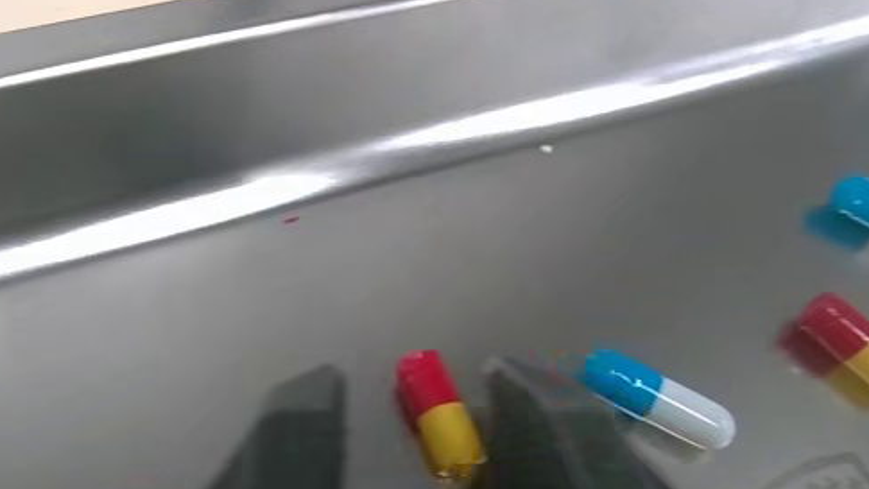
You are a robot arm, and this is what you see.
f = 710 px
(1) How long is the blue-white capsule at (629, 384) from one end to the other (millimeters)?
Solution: 24 mm
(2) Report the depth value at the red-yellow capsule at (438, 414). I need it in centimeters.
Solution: 10.3 cm
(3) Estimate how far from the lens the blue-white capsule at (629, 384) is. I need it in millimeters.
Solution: 105 mm
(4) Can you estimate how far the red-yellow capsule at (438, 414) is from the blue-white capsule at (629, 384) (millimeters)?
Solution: 29 mm
